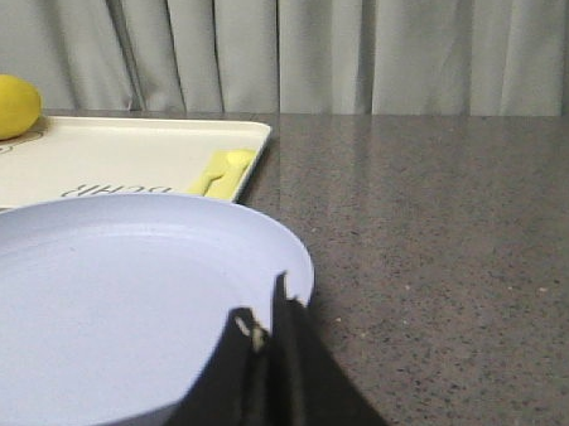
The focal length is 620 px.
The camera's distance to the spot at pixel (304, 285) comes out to 11.9 inches.
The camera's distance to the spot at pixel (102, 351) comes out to 11.7 inches.
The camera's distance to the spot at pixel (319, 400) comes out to 3.2 inches.
